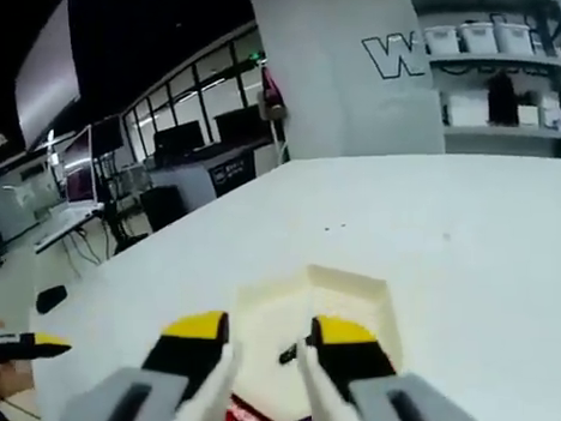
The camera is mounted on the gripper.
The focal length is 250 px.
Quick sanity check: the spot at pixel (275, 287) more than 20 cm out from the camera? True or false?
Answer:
True.
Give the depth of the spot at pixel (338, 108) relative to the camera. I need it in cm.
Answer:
Maybe 230.6 cm.
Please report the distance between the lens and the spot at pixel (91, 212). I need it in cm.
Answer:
56.7 cm, roughly.
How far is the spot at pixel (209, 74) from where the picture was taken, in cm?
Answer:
356.1 cm from the camera.
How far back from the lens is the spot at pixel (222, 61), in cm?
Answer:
It's about 332.5 cm away.
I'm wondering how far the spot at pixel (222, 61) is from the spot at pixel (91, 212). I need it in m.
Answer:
Roughly 3.619 m in a straight line.
